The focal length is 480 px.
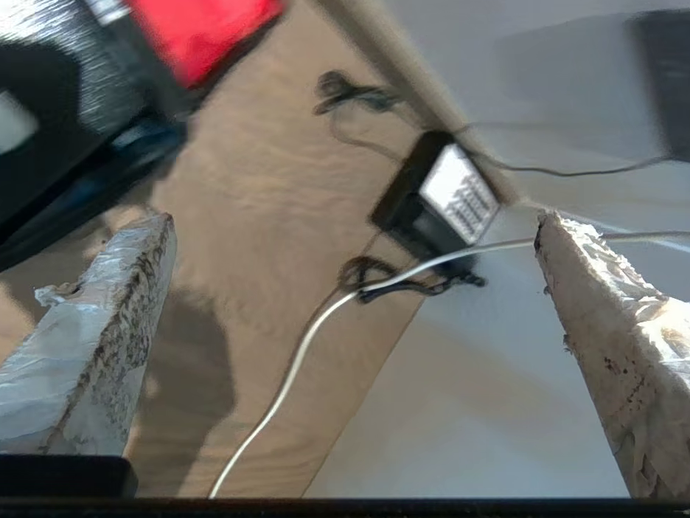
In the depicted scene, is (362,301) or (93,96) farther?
(362,301)

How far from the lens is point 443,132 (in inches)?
27.38

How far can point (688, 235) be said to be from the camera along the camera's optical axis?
605mm

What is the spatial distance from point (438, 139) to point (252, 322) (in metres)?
0.37

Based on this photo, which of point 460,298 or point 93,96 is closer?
point 93,96

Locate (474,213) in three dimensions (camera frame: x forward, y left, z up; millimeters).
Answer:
(779, -208, 73)

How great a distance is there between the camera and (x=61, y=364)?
0.07 m

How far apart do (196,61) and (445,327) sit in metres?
0.59

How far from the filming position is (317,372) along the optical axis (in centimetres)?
74.4

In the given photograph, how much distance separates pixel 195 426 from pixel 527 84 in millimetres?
585

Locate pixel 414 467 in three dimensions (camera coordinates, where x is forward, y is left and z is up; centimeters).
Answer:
(73.6, -10.6, -32.3)

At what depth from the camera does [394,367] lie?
83.8cm

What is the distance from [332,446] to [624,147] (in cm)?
63.1

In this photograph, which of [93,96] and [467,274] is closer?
[93,96]

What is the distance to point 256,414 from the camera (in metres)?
0.70

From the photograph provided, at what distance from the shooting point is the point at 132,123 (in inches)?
12.63

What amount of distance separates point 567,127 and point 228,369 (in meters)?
0.51

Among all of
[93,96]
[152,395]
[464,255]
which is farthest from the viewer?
[464,255]

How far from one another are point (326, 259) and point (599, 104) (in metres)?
0.39

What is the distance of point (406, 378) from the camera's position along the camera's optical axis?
31.94 inches

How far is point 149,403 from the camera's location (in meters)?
0.58

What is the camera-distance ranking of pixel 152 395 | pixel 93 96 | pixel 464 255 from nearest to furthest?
pixel 93 96 → pixel 152 395 → pixel 464 255

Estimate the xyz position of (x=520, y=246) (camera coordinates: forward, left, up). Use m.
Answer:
(0.790, -0.285, 0.021)
